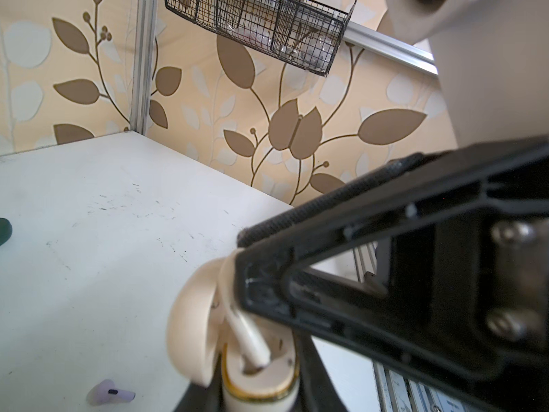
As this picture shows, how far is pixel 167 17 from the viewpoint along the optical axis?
598 mm

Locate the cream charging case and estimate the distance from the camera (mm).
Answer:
(264, 378), 65 mm

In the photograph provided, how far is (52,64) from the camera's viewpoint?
43.6cm

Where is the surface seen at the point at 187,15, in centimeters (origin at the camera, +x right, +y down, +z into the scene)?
(-20.1, -40.7, 51.4)

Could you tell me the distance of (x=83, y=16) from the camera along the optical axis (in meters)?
0.460

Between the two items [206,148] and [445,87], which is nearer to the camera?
[445,87]

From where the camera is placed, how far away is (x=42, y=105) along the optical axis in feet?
1.457

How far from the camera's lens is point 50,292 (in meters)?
0.248

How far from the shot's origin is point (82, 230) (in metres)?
0.328

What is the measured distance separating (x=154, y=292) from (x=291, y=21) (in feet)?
1.876

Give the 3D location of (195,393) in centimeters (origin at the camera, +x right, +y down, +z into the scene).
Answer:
(-2.1, 4.6, 5.9)

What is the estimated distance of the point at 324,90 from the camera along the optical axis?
0.596m

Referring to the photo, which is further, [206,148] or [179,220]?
[206,148]

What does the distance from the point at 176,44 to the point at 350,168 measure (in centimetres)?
58.1

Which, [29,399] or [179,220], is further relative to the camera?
[179,220]

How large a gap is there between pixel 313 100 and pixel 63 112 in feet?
1.945

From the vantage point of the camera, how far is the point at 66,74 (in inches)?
18.39

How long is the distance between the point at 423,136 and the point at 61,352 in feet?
2.473
